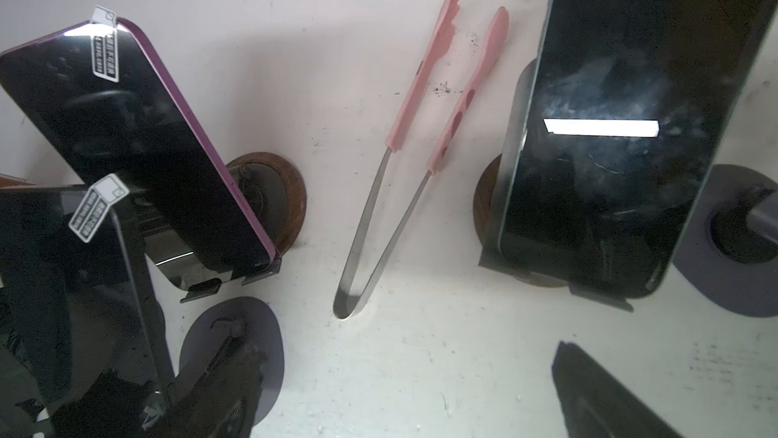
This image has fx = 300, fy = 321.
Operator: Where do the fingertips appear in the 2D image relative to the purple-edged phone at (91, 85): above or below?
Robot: below
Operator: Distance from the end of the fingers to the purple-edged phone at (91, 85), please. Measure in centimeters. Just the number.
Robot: 18.6
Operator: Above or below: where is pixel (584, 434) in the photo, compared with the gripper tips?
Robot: below
